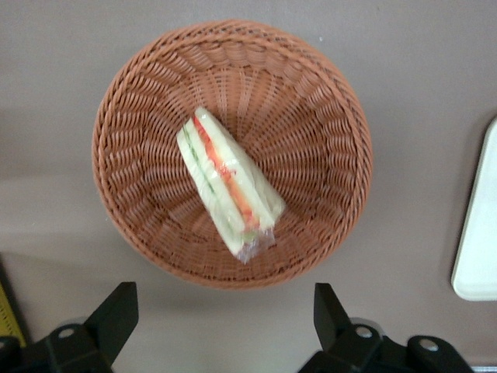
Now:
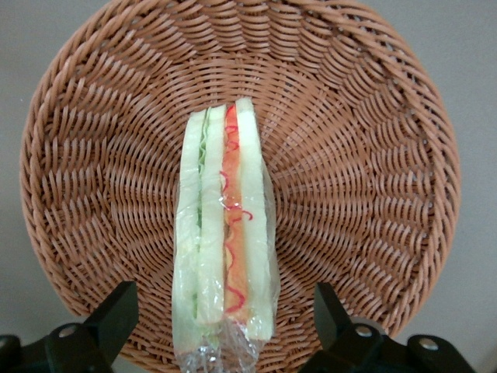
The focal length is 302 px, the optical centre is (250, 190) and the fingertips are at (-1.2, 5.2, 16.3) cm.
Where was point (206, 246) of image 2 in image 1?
[220, 199]
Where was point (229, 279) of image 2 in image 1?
[241, 208]
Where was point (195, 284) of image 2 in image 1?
[225, 219]
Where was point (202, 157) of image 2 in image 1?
[195, 156]
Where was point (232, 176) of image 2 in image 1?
[215, 157]
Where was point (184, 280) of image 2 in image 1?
[219, 220]
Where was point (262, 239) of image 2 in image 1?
[245, 180]
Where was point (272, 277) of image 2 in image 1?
[269, 197]
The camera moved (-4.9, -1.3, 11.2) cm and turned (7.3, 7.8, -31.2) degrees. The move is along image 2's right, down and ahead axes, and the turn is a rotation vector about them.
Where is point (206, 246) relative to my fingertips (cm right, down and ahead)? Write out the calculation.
Same point in image 1: (220, 199)
Lens distortion: small
Without the rotation = (220, 199) rotated by (-7.3, -7.8, 31.2) degrees = (168, 208)
Shift in x = 168 - 206 = -38 px
Pixels from centre = 168 - 250 = -82 px
Depth = (focal length × move right - pixels from centre × move ahead) / shift = (302 × (-4.9) - (-82) × 11.2) / (-38) = (-1479.8 - (-918.4)) / (-38) = -561.4 / (-38) = 14.8 cm
Right of the camera = (x - centre x) × depth / focal length = (206 - 250) × 14.8 / 302 = -2.2 cm
Down from the camera = (y - centre y) × depth / focal length = (246 - 190) × 14.8 / 302 = 2.7 cm
Offset = (right, down, depth) - fingertips = (-2.2, 2.7, 14.8) - (-1.2, 5.2, 16.3) = (-1.0, -2.5, -1.5) cm
Would closing now pinch that exact spot? no
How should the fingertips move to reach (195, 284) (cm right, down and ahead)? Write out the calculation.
Same point in image 1: (225, 219)
Lens distortion: small
Without the rotation = (225, 219) rotated by (-7.3, -7.8, 31.2) degrees = (162, 229)
Shift in y = 229 - 284 = -55 px
Pixels from centre = 229 - 190 = 39 px
Depth = (focal length × move down - pixels from centre × move ahead) / shift = (302 × (-1.3) - 39 × 11.2) / (-55) = (-392.6 - 436.8) / (-55) = -829.4 / (-55) = 15.1 cm
Right of the camera = (x - centre x) × depth / focal length = (195 - 250) × 15.1 / 302 = -2.8 cm
Down from the camera = (y - centre y) × depth / focal length = (284 - 190) × 15.1 / 302 = 4.7 cm
Offset = (right, down, depth) - fingertips = (-2.8, 4.7, 15.1) - (-1.2, 5.2, 16.3) = (-1.6, -0.5, -1.2) cm
Would closing now pinch that exact spot? yes
